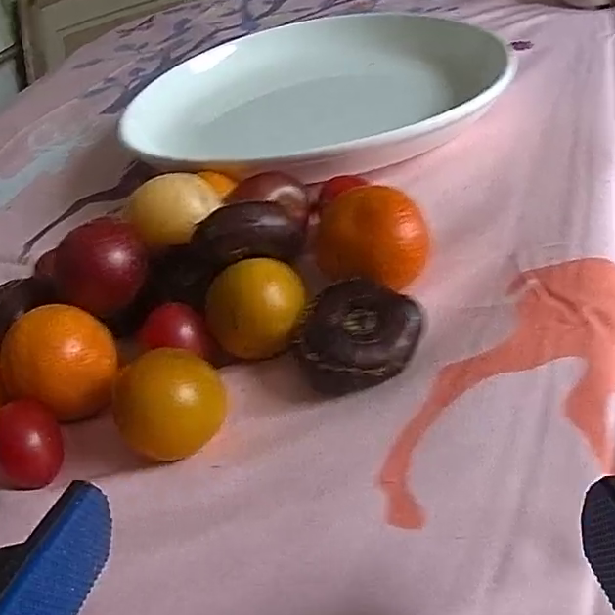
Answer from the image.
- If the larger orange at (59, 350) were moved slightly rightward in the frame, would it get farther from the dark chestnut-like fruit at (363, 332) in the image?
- no
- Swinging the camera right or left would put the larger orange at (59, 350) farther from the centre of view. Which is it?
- right
